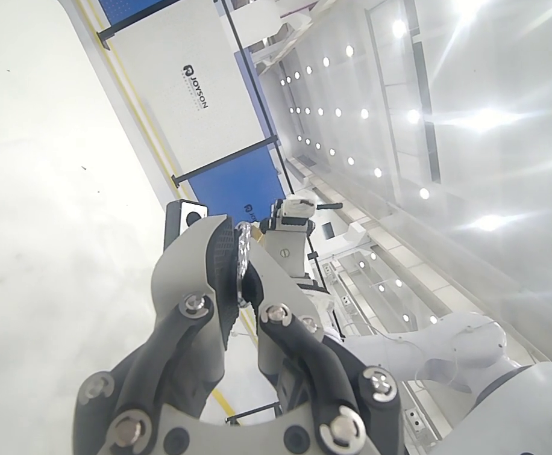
Give me the depth of pixel (237, 56). Answer in feet. Round it. Number only. -> 8
depth from camera for pixel (382, 8)
Answer in feet. Round it. Number only. -> 16
depth check: pixel (96, 6) beyond pixel (62, 331)? (yes/no) -> yes
Depth estimate for pixel (388, 210), please. Answer in feet. Round it. Number only. -> 21
am i right that pixel (26, 393) is further from camera than pixel (61, 361)
(yes/no) -> no
